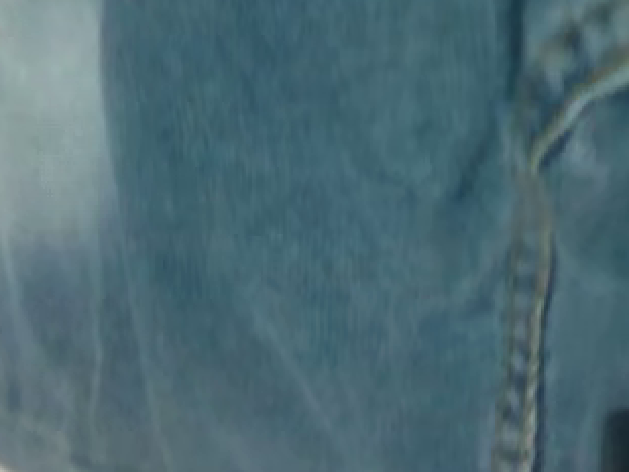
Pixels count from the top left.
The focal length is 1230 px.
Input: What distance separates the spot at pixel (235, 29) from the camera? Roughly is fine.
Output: Somewhere near 10 in.
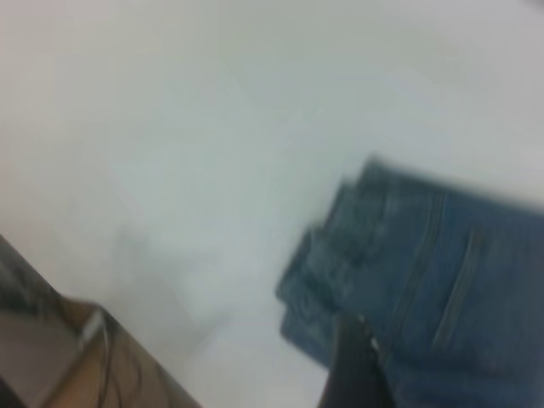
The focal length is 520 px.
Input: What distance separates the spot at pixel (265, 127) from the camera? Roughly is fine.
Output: Somewhere near 25 in.
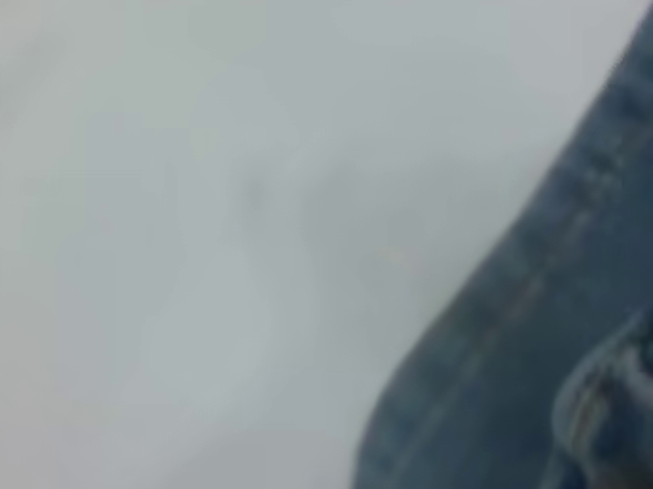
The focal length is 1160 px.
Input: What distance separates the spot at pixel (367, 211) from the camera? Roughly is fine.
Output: Somewhere near 14 in.
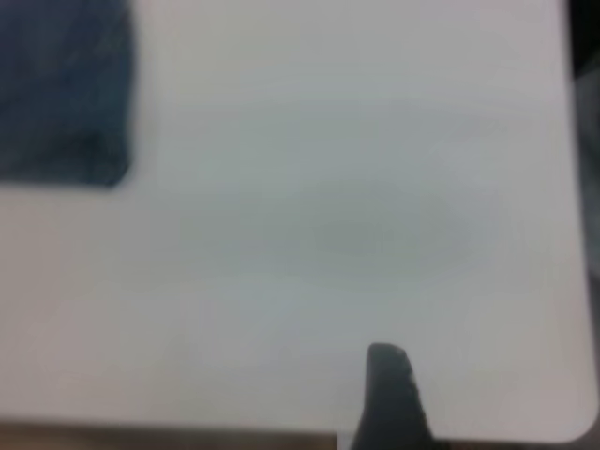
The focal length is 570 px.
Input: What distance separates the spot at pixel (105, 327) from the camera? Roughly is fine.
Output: Somewhere near 16 in.
